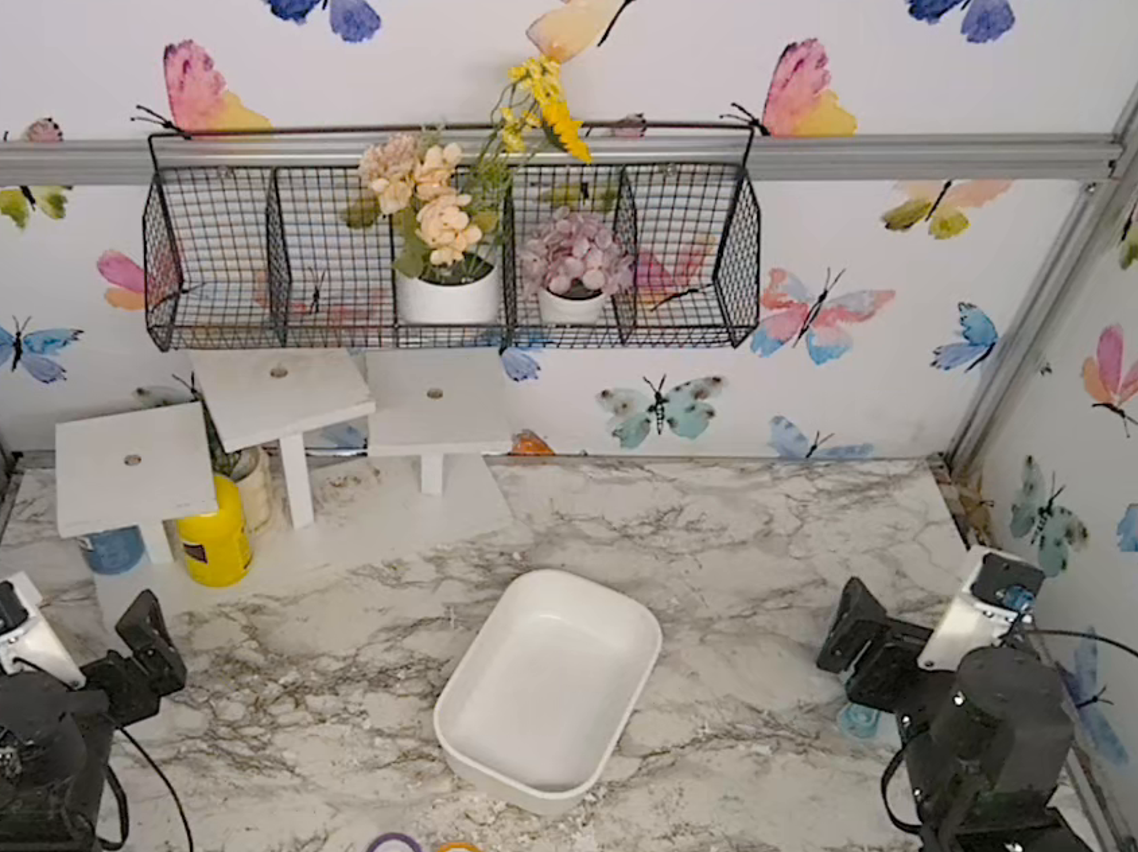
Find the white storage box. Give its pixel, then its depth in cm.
(543, 703), 102.4 cm
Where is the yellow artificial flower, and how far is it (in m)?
(546, 104), 0.828 m
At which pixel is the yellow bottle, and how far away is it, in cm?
(214, 549), 104.0 cm
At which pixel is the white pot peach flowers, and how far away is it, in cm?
(441, 205), 82.2 cm
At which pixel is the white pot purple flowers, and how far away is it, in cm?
(577, 260), 88.9 cm
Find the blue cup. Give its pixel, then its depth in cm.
(119, 551), 107.7 cm
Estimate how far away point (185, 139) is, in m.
0.961
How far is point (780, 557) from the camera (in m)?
1.148
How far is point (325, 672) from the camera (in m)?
1.050
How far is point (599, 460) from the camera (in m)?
1.268
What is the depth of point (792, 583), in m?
1.124
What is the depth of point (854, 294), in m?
1.103
